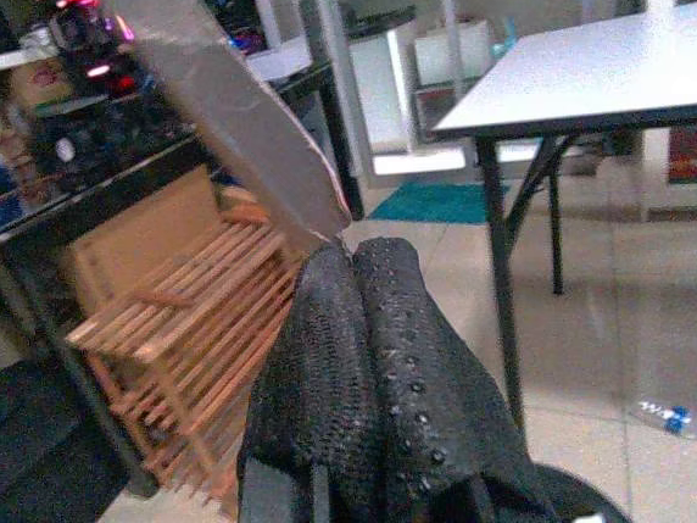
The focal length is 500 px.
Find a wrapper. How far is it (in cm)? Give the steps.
Position in the image: (212, 98)
Edge pixels: (172, 101), (233, 49)
Apparent size = sqrt((233 - 172)**2 + (101 - 49)**2) = 80 px
True size ~ 1.7 cm
Distance from the camera = focal length * true size / apparent size = 500 * 1.7 / 80 = 10.6 cm
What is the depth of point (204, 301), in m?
0.932
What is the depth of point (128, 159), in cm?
115.5
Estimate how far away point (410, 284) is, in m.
0.078
